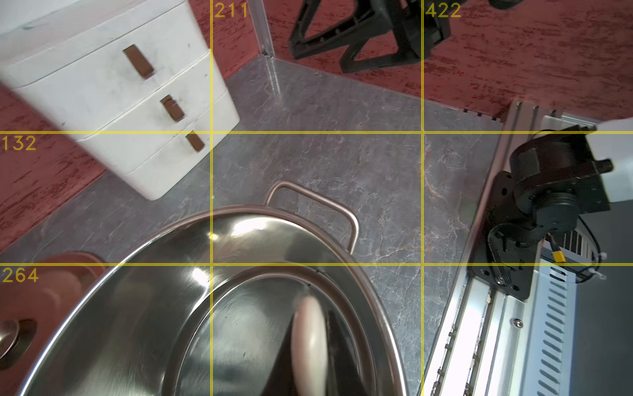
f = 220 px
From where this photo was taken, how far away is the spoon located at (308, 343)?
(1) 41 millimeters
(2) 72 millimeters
(2)
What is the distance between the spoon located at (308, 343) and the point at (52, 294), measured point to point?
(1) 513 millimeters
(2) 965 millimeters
(1)
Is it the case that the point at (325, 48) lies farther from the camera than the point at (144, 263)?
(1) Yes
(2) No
(2)
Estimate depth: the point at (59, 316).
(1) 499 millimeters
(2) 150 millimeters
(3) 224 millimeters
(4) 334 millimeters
(4)
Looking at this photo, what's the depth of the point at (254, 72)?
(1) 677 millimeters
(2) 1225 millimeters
(1)
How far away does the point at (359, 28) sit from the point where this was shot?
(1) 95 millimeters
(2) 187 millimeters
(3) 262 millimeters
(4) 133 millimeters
(4)
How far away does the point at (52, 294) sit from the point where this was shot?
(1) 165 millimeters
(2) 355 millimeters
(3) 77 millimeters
(2)
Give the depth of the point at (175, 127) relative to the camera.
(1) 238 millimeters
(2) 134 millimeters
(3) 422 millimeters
(3)
